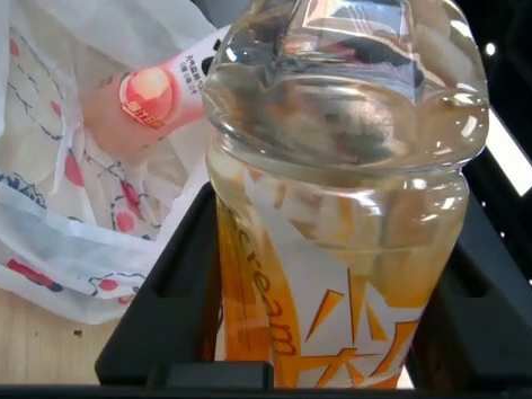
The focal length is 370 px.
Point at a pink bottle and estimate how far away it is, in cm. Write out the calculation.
Position in the image: (145, 100)
Opposite edges: (152, 67), (181, 125)
Apparent size = sqrt((181 - 152)^2 + (125 - 67)^2) = 65 px
Real size ≈ 5.3 cm
Distance = focal length * real size / apparent size = 370 * 5.3 / 65 = 30.2 cm
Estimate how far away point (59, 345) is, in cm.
19.5
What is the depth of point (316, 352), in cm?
8.8
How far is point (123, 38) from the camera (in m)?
0.344
